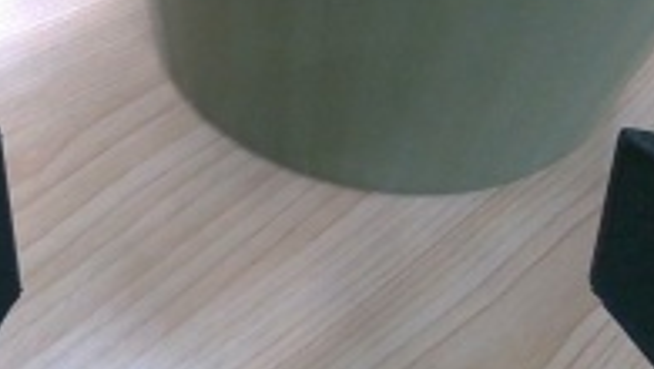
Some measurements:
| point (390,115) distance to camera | 18.8 cm |
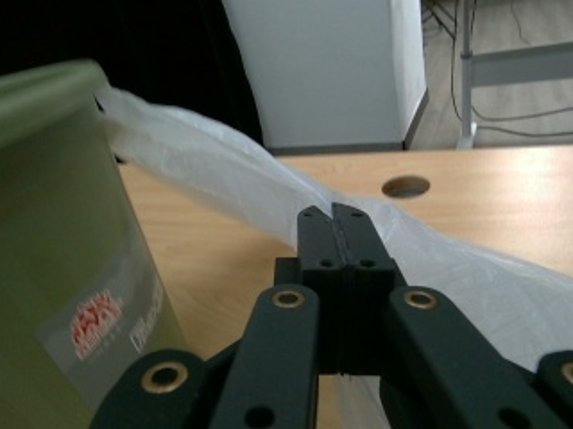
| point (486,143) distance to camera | 172.4 cm |
